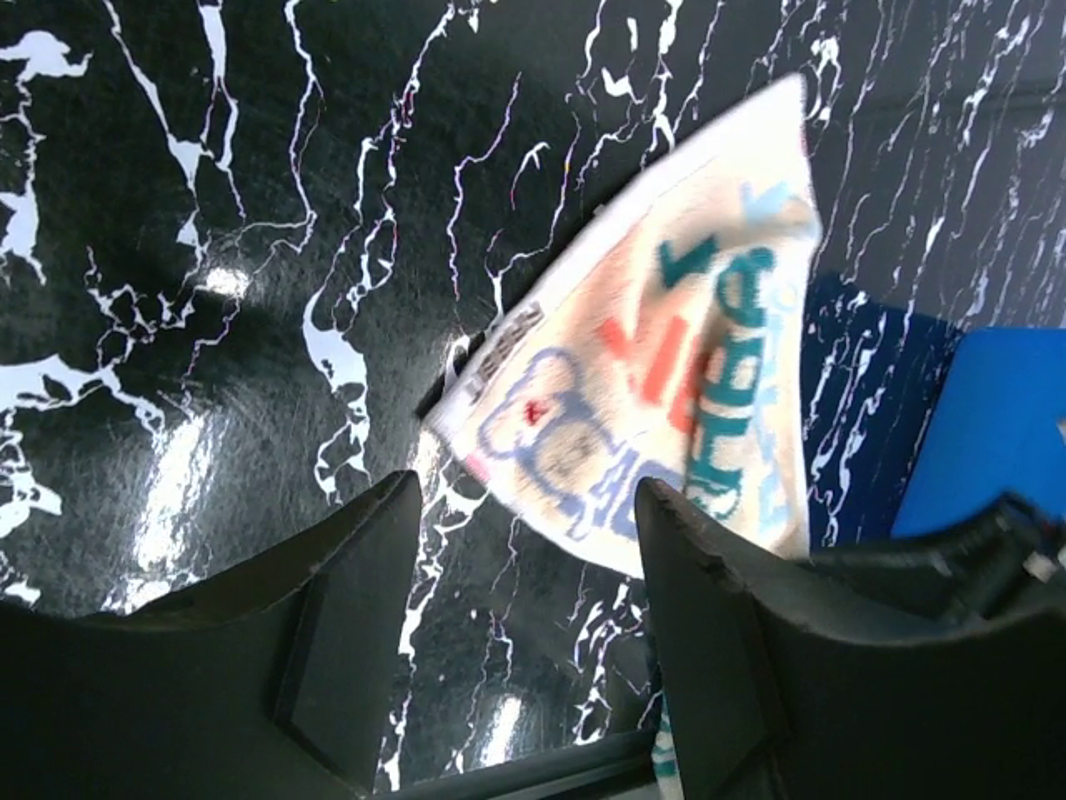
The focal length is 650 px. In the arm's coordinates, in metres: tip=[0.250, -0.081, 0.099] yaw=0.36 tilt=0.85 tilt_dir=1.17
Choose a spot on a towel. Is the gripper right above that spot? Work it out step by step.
Towel: at (645, 359)
Where the gripper would land: (359, 399)
Error right in the image ≈ 0.125 m
Error up in the image ≈ 0.001 m
Image right, in the arm's axes = (cos(yaw), sin(yaw)) = (cos(0.36), sin(0.36)) = (0.936, 0.352)
Image up, in the arm's axes = (-sin(yaw), cos(yaw)) = (-0.352, 0.936)
Move = error right · image right + error up · image up = 0.125 · (0.936, 0.352) + 0.001 · (-0.352, 0.936) = (0.117, 0.045) m
New position = tip + move = (0.250, -0.081) + (0.117, 0.045) = (0.367, -0.036) m
Length of the move = √(0.117² + 0.045²) = 0.125 m
Lined up (within 0.02 m)? 0.125 ≥ 0.02, so no
